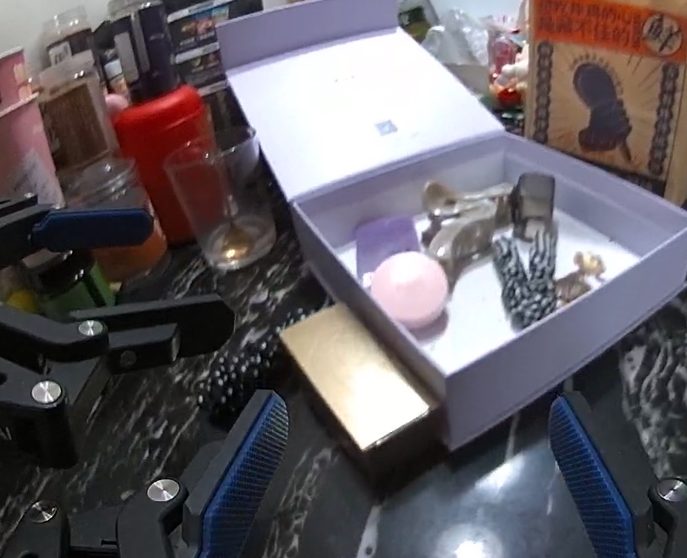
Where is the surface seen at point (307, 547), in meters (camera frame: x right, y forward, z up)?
(-0.022, 0.196, -0.131)

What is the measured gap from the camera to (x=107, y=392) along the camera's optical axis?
313 millimetres

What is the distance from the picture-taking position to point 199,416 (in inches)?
10.98

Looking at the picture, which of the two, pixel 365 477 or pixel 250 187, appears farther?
pixel 250 187

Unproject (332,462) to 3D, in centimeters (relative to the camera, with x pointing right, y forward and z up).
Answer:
(-0.8, 23.4, -9.9)

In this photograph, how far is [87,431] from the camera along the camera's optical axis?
0.284 meters

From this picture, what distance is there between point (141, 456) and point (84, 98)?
1.011 ft

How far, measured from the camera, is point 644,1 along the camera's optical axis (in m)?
0.237

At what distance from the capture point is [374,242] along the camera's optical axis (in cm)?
36.3

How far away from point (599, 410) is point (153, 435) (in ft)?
0.903

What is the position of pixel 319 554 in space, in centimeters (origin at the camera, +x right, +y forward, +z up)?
(-1.6, 19.2, -13.2)

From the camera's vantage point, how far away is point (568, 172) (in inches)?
13.70

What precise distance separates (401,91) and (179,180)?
0.234m

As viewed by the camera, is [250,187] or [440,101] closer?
[250,187]

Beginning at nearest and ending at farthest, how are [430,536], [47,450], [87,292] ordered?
[47,450]
[430,536]
[87,292]

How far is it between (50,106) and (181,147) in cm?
14.1

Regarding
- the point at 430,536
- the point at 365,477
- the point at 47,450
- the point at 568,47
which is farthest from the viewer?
the point at 568,47

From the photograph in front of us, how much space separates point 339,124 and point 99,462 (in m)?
0.344

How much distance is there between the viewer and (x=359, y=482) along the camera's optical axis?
8.69 inches

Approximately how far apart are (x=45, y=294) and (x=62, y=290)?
0.021 metres

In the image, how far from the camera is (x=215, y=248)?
39.7 centimetres

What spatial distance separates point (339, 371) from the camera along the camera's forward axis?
0.772ft
